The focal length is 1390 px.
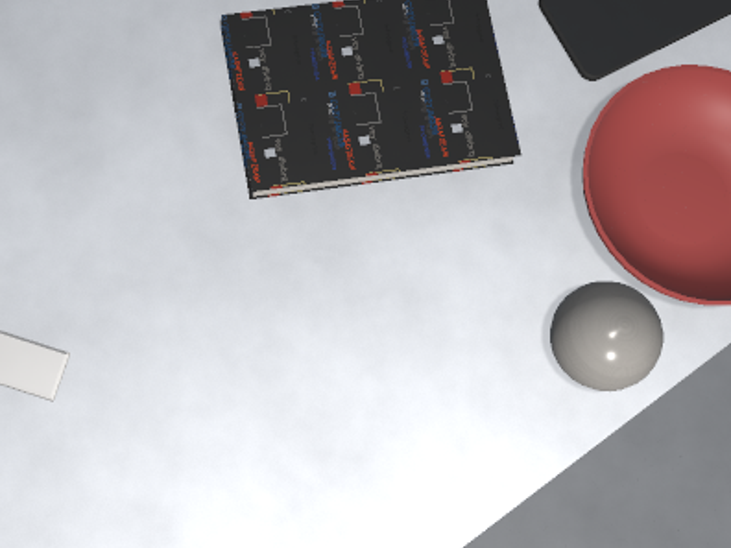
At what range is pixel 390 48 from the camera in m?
0.900

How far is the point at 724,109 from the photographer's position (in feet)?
3.051

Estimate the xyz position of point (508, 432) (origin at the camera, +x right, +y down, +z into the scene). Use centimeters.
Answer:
(8.8, 9.8, 87.7)

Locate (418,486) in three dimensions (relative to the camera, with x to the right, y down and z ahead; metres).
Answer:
(0.031, 0.129, 0.860)

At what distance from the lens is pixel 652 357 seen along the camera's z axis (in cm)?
84.5

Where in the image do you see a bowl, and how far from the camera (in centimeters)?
(704, 185), 93.1 centimeters

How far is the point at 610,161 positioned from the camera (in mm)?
917

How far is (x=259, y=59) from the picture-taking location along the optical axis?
0.883 metres

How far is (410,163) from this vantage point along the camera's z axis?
88.5cm

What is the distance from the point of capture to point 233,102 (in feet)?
2.930

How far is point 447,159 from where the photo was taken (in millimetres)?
890

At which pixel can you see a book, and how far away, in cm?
(368,91), 89.1 cm
